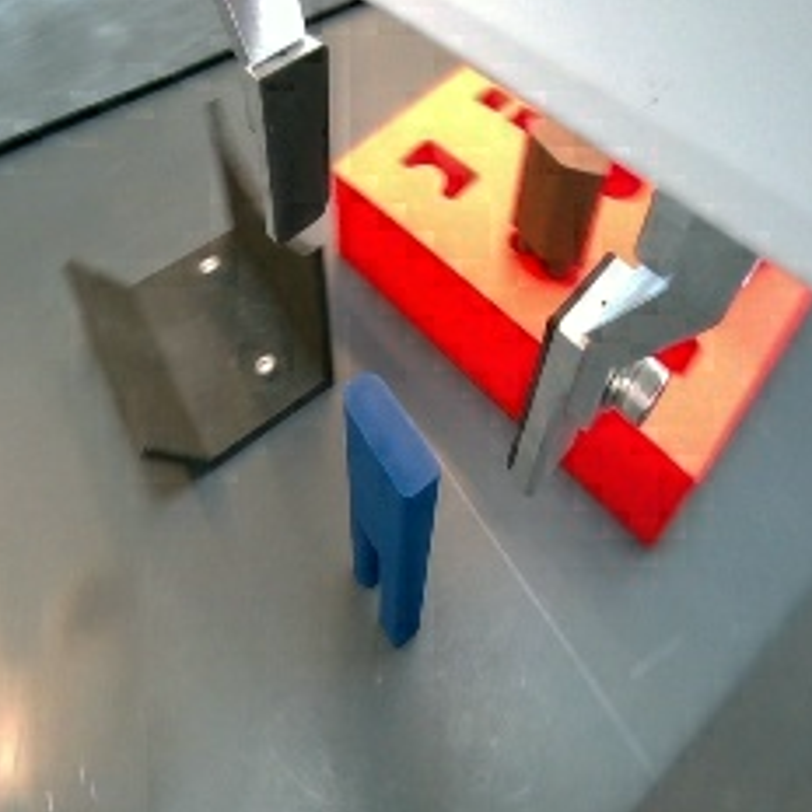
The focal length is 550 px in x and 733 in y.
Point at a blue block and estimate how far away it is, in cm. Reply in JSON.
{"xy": [393, 477], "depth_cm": 16.9}
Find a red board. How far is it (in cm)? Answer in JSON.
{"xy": [425, 204], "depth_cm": 30.5}
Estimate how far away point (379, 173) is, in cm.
31.9
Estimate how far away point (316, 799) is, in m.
0.220
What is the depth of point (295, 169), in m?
0.128
